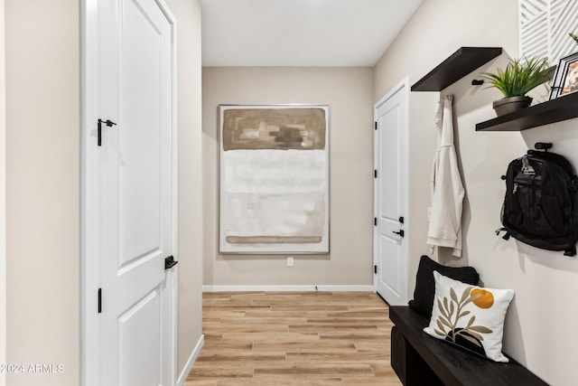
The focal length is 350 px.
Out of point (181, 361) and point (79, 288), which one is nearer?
point (79, 288)

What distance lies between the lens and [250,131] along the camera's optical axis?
4.13m

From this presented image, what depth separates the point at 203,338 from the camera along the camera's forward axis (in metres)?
2.80

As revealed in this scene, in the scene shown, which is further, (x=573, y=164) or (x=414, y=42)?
(x=414, y=42)

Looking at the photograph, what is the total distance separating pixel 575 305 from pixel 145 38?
2.17m

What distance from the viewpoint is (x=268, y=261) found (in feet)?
13.8

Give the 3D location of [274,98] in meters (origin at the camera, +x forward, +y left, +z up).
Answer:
(4.16, 0.18, 1.14)

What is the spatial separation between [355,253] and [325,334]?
1.45 metres

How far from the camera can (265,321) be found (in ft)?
10.7

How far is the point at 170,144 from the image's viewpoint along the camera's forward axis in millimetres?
1953

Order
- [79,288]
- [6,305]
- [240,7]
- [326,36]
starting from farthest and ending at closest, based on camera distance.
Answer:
1. [326,36]
2. [240,7]
3. [79,288]
4. [6,305]

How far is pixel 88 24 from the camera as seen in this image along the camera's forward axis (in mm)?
1102

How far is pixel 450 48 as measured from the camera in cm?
237

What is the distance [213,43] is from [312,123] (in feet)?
4.59

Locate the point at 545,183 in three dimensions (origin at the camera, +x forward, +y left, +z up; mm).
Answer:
(1430, -1062, 37)

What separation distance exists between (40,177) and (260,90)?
3.46m

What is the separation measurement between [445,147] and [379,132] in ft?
5.82

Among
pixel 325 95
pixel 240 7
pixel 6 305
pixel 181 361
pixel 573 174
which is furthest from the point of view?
pixel 325 95

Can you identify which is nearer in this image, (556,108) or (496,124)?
(556,108)

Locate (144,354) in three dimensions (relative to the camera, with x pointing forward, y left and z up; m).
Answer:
(1.61, 0.67, -0.75)

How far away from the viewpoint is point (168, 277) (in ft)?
6.36

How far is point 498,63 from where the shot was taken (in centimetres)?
186

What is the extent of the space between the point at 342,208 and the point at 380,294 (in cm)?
108
